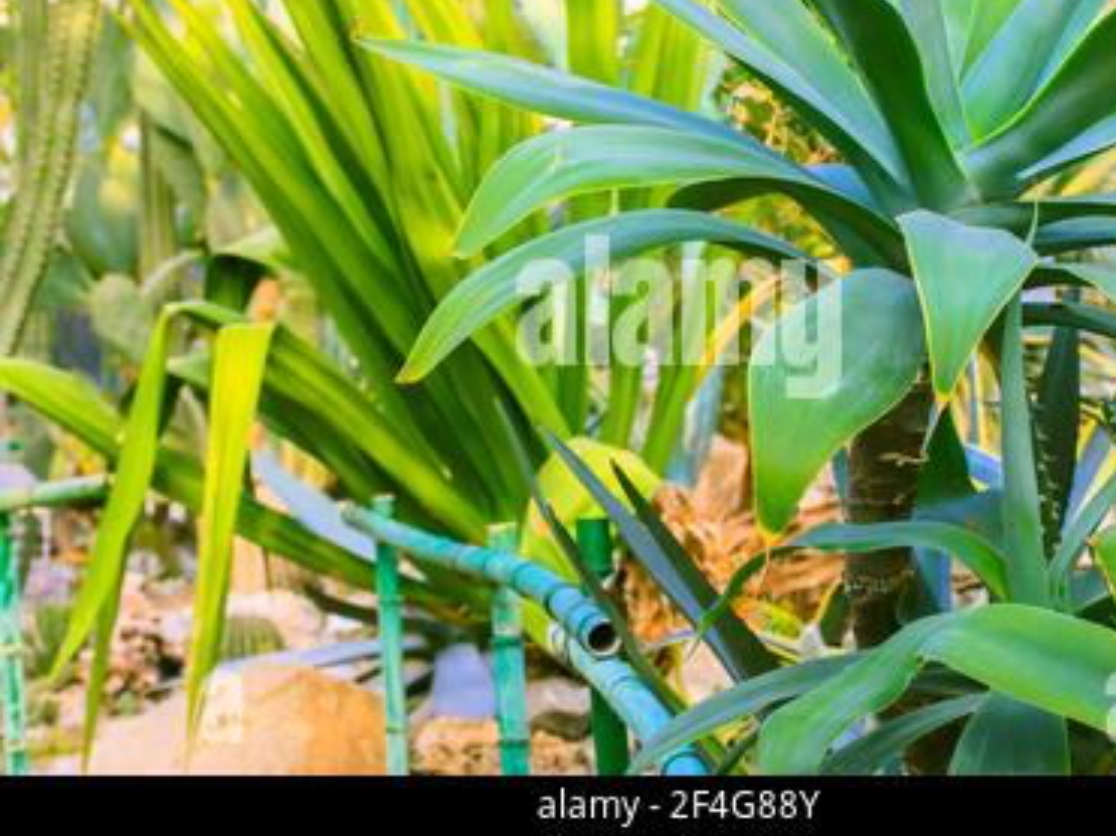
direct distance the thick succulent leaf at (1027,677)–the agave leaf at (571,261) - 2.0 ft
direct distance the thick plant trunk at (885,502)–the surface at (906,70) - 1.4 ft
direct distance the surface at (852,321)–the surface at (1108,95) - 1.1 ft
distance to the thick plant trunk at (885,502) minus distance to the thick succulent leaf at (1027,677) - 1.8 ft
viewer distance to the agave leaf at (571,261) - 7.5 ft
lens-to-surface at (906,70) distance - 7.3 ft
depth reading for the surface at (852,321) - 7.0 ft
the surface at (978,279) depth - 6.7 ft
